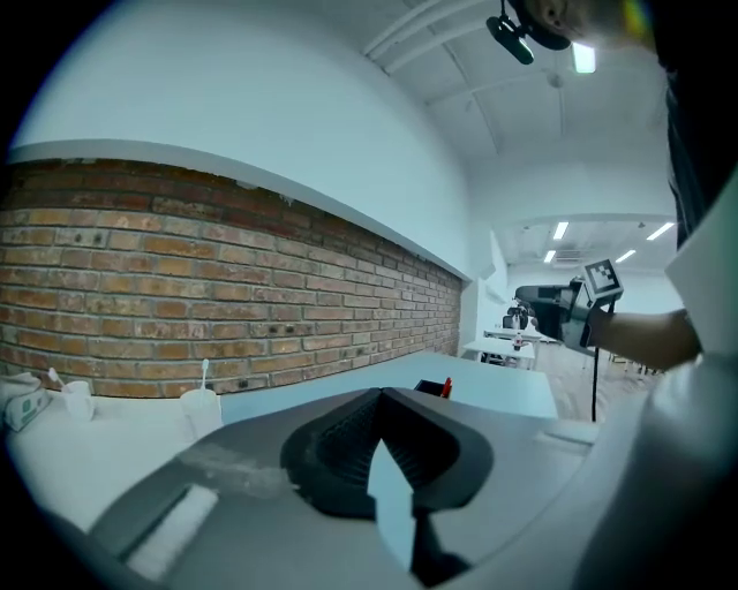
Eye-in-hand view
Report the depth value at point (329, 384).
Relative to the camera, point (329, 384) sits at a depth of 23.4 in.
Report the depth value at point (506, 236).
Relative to the camera, point (506, 236) sits at a depth of 114.5 in.
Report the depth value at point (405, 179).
Relative to the camera, point (405, 179) sits at a depth of 31.3 in.
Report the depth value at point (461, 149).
Relative to the camera, point (461, 149) sits at a depth of 60.1 in.
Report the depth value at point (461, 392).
Relative to the camera, point (461, 392) sits at a depth of 21.7 in.
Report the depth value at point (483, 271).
Relative to the camera, point (483, 271) sits at a depth of 63.8 in.
